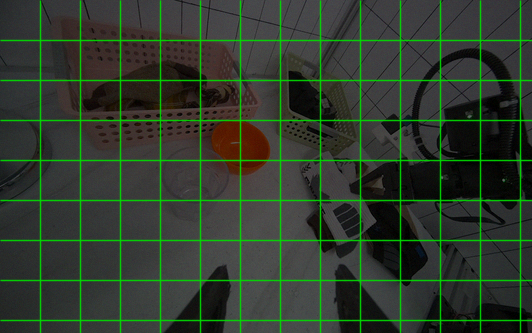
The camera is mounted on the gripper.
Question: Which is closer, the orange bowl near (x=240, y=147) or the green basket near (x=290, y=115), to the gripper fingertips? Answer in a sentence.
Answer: Closer one's the orange bowl.

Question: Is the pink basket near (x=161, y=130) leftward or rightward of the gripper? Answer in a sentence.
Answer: I'm going with left.

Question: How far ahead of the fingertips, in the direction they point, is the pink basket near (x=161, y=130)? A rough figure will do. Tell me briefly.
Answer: Estimated 25 centimetres.

